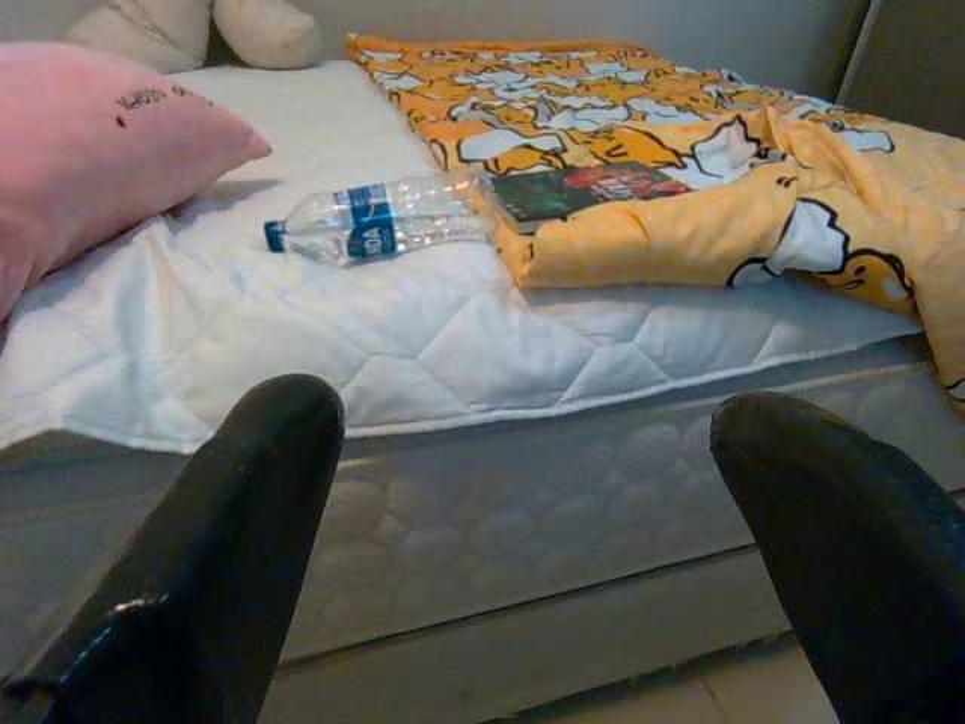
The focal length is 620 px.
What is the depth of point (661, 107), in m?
0.981
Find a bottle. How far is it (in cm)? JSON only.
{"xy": [377, 223], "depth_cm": 53.0}
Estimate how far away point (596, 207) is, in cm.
52.5
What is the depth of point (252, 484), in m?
0.071
